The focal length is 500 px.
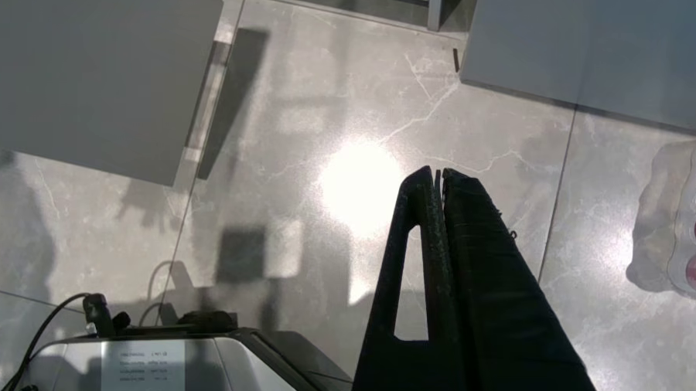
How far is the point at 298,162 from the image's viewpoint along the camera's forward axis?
2.340 ft

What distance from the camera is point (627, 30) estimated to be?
0.44m

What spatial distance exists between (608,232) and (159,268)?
0.62 meters

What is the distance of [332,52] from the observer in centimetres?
71.7

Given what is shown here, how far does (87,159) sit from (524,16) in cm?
44.2

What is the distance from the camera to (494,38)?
53.5 cm

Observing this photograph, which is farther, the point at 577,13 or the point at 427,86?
the point at 427,86

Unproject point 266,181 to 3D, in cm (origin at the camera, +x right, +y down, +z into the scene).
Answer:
(-11.3, -1.9, 71.9)

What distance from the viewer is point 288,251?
70.7cm

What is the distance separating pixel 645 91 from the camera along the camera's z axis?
0.55m

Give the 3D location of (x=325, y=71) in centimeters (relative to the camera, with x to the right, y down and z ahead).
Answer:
(-3.0, -17.6, 71.7)

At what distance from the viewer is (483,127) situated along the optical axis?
675 millimetres

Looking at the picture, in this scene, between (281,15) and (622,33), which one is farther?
(281,15)

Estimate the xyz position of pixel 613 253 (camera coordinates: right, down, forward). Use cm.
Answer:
(35.1, 7.6, 62.1)

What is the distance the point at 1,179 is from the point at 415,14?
64.2cm

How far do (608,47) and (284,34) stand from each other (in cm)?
44.0

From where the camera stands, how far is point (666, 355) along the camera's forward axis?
0.60 meters

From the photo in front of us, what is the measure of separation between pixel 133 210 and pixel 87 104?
0.29 m

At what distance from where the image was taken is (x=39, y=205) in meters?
0.76

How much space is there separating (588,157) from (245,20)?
52.1cm
